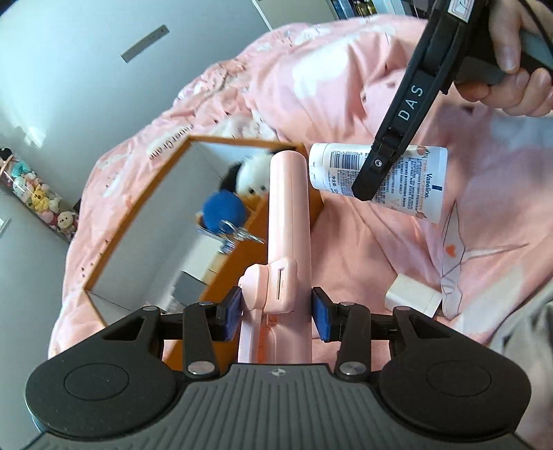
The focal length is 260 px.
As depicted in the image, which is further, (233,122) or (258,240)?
(233,122)

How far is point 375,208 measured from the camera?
0.935ft

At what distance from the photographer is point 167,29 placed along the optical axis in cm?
146.1

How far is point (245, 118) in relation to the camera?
0.565 m

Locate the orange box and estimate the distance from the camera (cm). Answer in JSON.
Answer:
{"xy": [121, 242], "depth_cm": 35.0}

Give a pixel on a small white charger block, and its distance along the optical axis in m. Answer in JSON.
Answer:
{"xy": [413, 297], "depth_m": 0.221}

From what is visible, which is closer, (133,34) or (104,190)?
(104,190)

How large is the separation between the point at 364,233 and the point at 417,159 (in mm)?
157

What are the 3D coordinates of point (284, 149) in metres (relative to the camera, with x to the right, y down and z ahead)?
(0.007, -0.097, 0.293)

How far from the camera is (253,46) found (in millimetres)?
1189

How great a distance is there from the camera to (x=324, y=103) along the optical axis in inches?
13.31

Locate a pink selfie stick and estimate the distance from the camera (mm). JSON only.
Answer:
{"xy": [288, 215], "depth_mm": 155}

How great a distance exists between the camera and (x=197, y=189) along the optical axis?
446 millimetres

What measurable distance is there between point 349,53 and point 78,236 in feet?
3.077

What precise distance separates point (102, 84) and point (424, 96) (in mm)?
2291

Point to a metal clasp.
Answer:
(235, 235)

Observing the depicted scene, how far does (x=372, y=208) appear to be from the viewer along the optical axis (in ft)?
0.947

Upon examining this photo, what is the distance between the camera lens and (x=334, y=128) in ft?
1.075

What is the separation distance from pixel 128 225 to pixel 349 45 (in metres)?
0.442

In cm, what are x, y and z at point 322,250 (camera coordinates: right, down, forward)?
(5.4, 2.2, 30.7)

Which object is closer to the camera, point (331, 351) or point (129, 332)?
point (129, 332)
